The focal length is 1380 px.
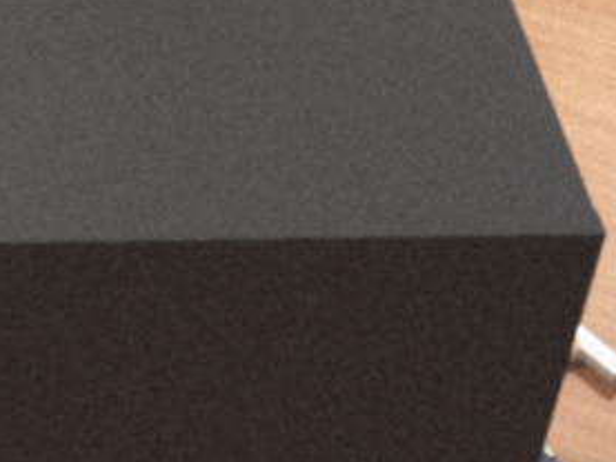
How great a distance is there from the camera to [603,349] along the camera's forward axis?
1344 millimetres

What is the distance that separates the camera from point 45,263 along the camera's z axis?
17.62 inches

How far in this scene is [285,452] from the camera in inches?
20.65

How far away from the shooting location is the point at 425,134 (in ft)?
1.639

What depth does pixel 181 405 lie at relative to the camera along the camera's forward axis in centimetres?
50.1

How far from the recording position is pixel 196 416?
50.6 cm

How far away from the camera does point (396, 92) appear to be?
518mm

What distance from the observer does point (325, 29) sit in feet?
1.792
